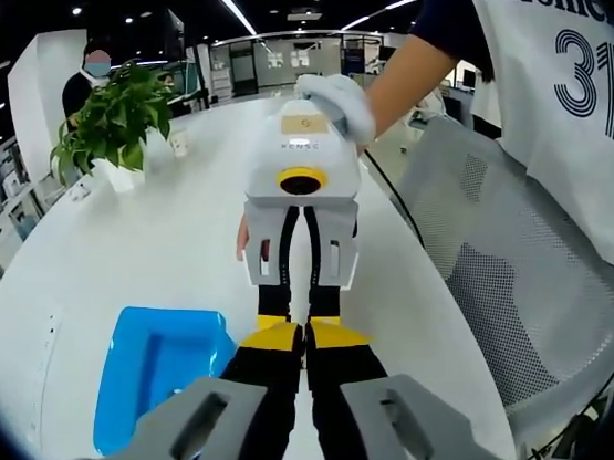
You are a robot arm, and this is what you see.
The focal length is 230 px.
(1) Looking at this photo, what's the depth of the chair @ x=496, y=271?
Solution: About 8.6in.
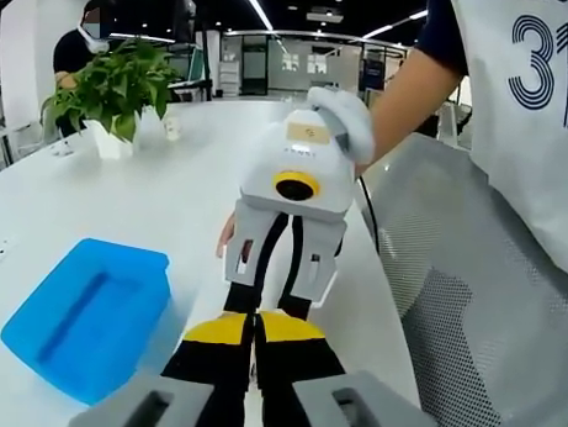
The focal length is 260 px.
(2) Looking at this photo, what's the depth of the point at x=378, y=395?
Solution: About 2.0in.
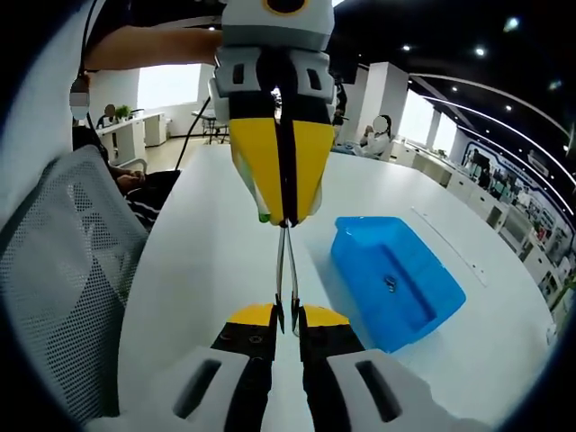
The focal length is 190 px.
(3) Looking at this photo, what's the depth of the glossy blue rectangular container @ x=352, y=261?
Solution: About 7.8in.
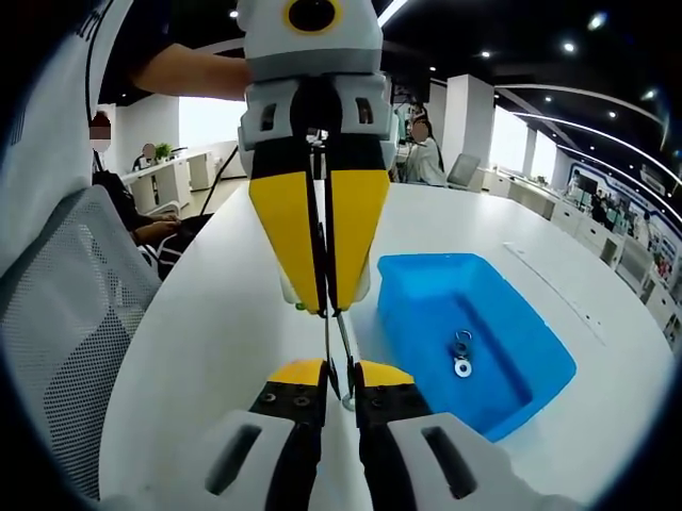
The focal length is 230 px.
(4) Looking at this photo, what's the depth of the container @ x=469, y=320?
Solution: About 7.8in.
